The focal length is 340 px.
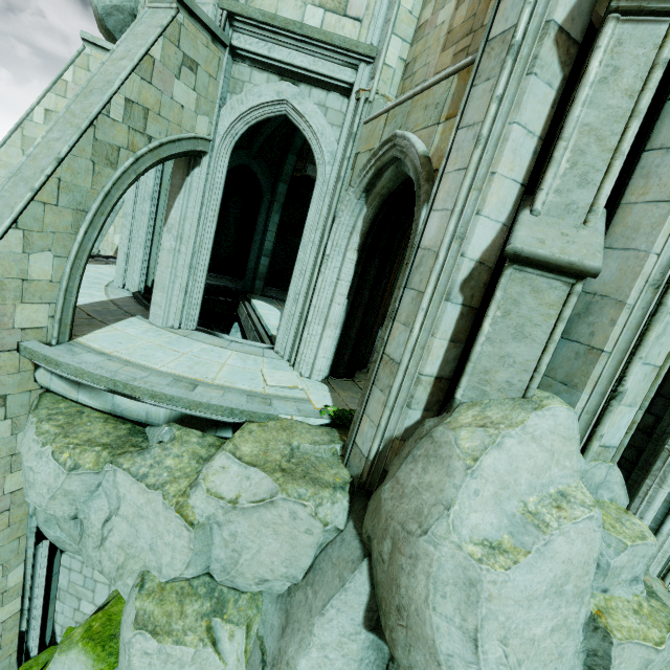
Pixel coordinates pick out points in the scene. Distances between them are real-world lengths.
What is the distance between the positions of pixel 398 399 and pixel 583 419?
6.49ft

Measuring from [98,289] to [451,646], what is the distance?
37.8ft

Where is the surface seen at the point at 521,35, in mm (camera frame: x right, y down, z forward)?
(1919, -3079, 3439)

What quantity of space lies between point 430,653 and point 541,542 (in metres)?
1.26

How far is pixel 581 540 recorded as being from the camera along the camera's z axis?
2.82 meters

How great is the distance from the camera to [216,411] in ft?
18.0

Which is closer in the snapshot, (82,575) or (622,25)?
(622,25)

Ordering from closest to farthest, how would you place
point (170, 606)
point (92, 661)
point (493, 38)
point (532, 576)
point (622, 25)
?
1. point (532, 576)
2. point (622, 25)
3. point (493, 38)
4. point (170, 606)
5. point (92, 661)

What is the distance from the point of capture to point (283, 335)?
8781 millimetres

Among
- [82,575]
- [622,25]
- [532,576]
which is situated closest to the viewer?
[532,576]

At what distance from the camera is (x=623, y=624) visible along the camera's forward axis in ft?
9.56

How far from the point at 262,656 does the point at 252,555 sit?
3.83 feet

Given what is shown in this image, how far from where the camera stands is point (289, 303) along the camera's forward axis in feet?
28.3

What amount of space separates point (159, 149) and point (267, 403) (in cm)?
539

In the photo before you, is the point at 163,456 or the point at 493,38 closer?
the point at 493,38

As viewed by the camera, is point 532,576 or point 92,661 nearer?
point 532,576

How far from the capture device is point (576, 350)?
11.8ft

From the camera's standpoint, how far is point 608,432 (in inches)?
139

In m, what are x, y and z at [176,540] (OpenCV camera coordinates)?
(-2.11, 2.74, 4.46)

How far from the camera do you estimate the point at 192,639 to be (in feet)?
14.1

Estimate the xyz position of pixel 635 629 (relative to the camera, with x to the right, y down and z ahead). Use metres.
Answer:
(2.62, 2.56, 2.91)

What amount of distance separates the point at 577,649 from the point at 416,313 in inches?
137

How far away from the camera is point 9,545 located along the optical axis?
6648mm
